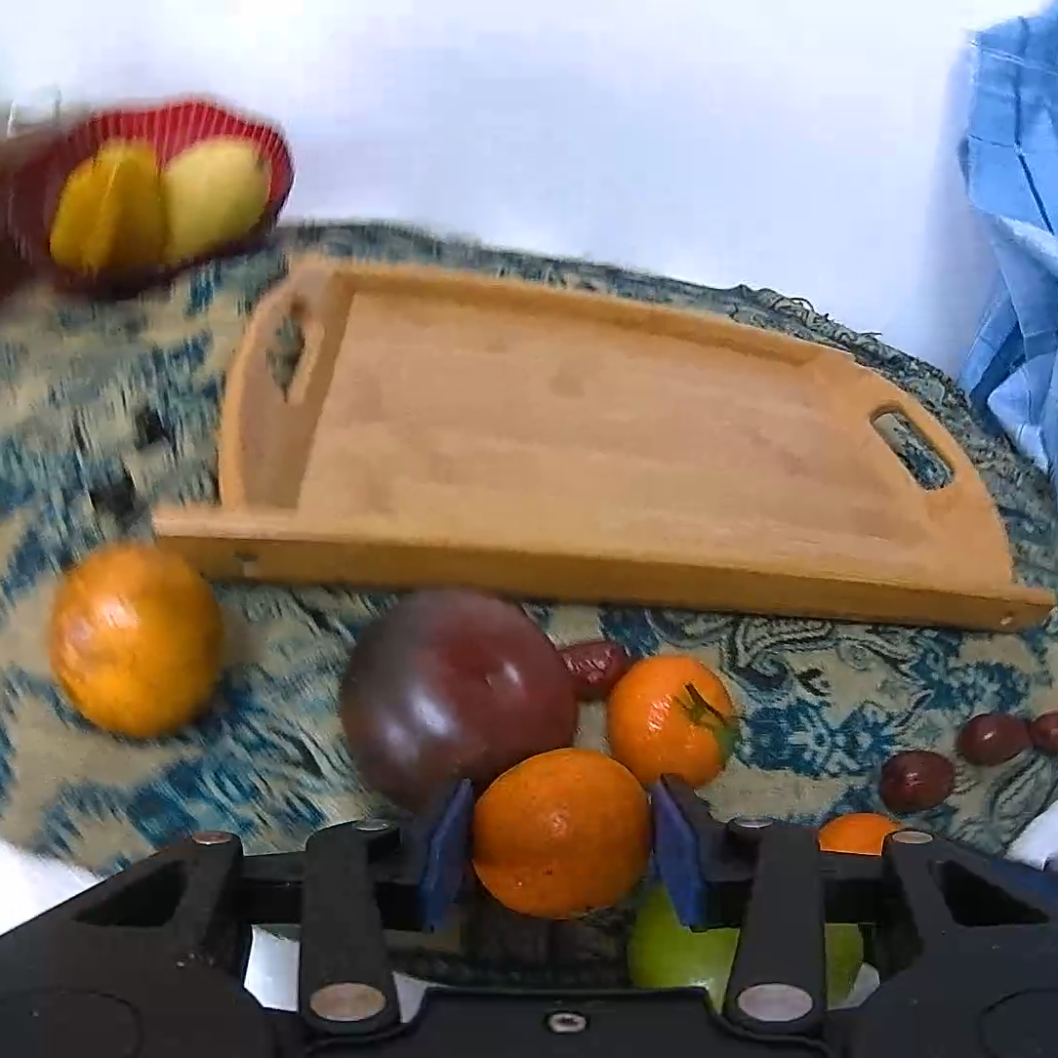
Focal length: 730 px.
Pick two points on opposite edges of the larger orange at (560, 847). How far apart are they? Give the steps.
Real span: about 3.4 cm
Edges: (559, 918), (563, 749)
Span in pixels = sqrt((563 - 559)^2 + (918 - 749)^2) = 169 px
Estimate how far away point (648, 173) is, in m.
0.622
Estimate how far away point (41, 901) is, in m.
0.131
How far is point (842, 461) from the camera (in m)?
0.374
